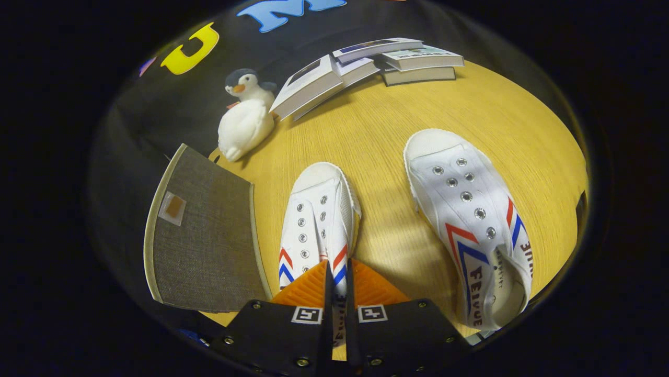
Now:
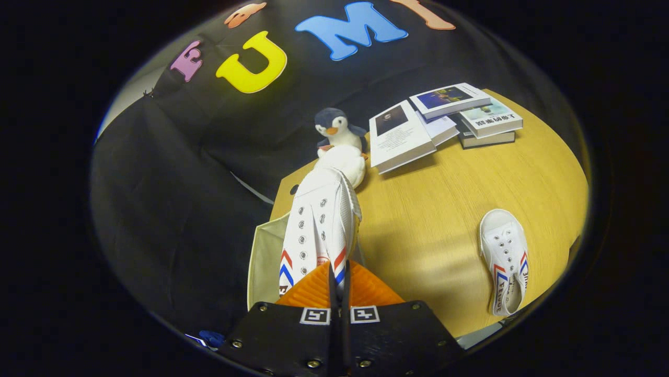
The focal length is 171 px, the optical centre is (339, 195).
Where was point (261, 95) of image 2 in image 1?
[190, 74]
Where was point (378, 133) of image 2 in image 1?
[289, 84]
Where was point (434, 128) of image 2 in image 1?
[349, 68]
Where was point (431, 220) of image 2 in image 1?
[335, 161]
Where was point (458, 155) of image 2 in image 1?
[380, 92]
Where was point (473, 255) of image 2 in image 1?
[403, 209]
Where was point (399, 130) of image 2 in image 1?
[307, 74]
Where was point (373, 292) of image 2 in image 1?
on the gripper
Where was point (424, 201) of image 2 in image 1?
[327, 141]
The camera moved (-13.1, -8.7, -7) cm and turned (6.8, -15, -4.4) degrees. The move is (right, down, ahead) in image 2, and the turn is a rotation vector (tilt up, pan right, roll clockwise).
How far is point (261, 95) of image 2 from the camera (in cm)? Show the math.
Match in image 1: (190, 74)
Lens distortion: too large to triangulate
Depth ≈ 58.2 cm
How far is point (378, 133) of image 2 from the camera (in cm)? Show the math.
Match in image 1: (289, 84)
Lens distortion: too large to triangulate
Depth ≈ 49.2 cm
